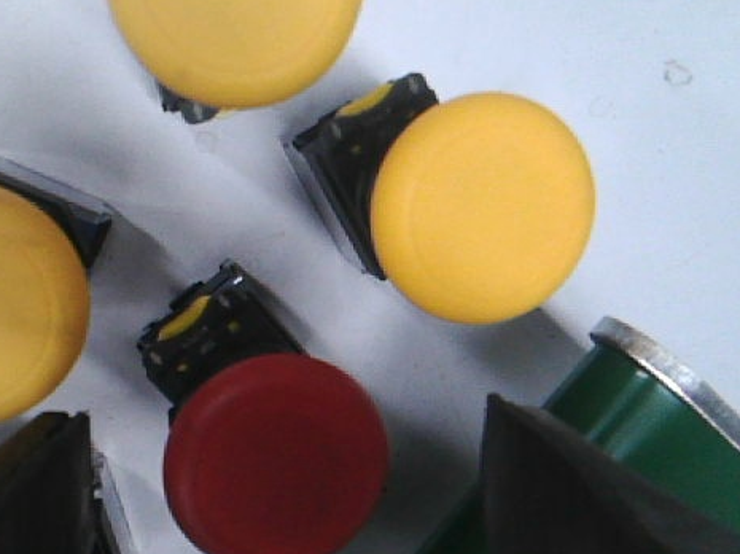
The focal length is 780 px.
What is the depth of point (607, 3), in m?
0.203
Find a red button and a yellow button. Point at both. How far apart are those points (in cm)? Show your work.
Red button: pixel (276, 456), depth ≈ 12.9 cm
Yellow button: pixel (484, 193), depth ≈ 12.7 cm
Difference in the image plane ≈ 5.5 cm
Depth difference = 12.9 − 12.7 = 0.2 cm
Total distance = √(difference in the image plane² + depth difference²) = √(5.5² + 0.2²) = 5.5 cm
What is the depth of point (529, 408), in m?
0.117
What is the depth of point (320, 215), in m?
0.198
